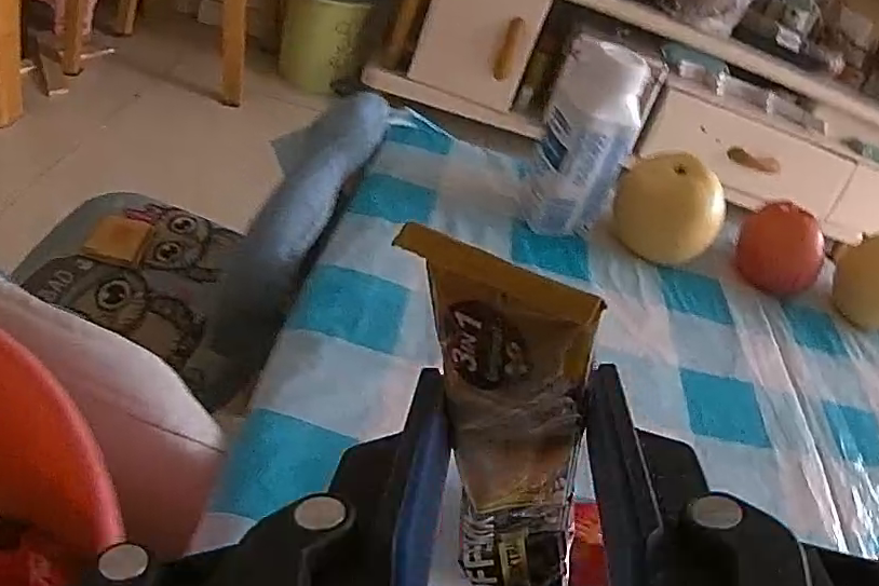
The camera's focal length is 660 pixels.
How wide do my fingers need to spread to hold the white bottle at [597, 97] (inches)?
2.2 in
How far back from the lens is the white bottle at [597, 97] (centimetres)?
42.0 cm
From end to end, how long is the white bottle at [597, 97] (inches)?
5.5 in
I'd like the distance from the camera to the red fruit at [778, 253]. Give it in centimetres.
48.6 cm
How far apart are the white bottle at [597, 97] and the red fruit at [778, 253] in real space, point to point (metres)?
0.194 m
